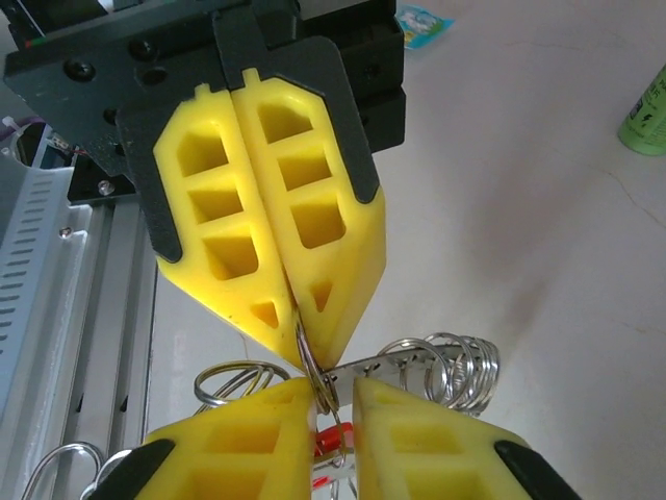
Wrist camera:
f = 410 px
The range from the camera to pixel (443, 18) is 50.1 centimeters.
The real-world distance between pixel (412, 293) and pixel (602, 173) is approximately 22.5 centimeters.
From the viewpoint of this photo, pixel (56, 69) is 9.6 centimeters away.
